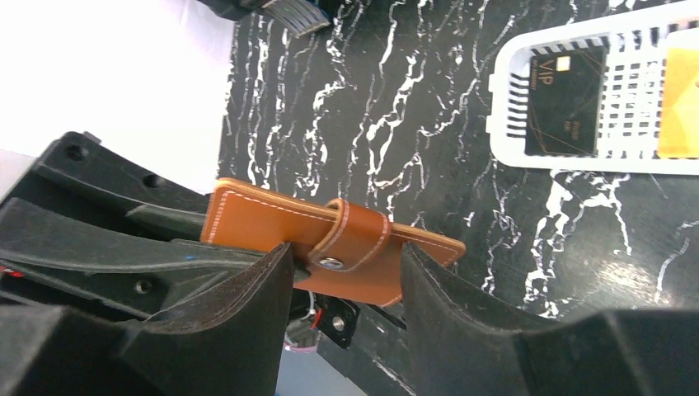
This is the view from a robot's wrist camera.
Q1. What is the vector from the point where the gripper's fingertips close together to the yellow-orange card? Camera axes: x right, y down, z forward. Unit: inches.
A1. 9.2, -2.3, 4.0

